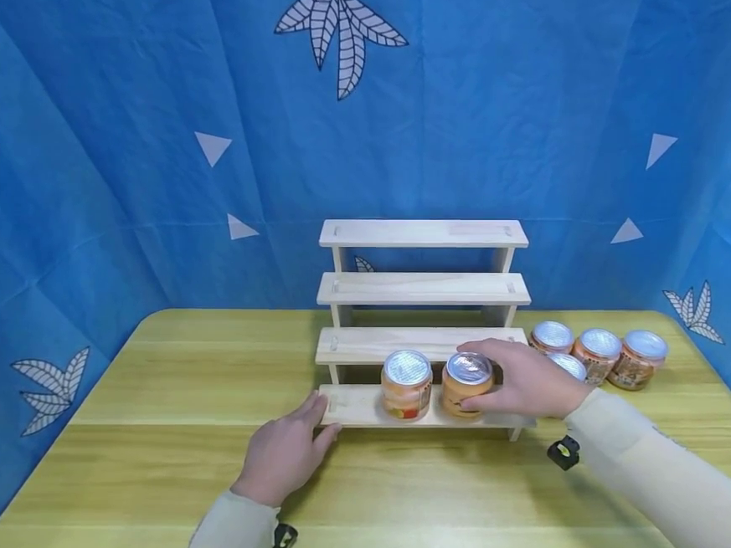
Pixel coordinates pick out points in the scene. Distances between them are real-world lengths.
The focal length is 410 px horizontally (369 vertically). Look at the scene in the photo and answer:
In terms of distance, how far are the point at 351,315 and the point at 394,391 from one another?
0.982 feet

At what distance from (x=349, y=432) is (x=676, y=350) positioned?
577mm

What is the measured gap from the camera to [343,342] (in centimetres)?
57.6

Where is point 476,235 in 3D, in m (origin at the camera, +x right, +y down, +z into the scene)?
(0.163, -0.062, 0.586)

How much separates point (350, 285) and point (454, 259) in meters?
0.207

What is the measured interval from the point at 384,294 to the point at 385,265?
0.144m

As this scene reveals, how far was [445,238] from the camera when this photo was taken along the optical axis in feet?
1.919

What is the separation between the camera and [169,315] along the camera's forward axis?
794mm

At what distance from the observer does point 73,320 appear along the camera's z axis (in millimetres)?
653

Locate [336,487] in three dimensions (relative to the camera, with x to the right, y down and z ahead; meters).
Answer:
(-0.036, 0.302, 0.514)

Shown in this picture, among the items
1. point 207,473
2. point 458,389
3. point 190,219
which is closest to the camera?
point 458,389

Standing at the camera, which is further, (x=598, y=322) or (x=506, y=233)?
(x=598, y=322)

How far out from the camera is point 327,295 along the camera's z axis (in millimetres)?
573

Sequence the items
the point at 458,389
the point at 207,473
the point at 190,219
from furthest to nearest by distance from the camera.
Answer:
1. the point at 190,219
2. the point at 207,473
3. the point at 458,389

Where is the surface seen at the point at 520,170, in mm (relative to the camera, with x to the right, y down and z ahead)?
(226, -168, 582)

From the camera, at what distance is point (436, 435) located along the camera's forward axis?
22.53 inches

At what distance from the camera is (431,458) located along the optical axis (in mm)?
542

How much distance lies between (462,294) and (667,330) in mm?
432

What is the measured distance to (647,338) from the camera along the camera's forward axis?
0.566 meters

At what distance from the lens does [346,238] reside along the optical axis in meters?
0.590

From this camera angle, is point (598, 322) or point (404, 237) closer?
point (404, 237)

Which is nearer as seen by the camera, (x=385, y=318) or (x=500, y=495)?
(x=500, y=495)

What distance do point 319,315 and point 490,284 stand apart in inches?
13.62
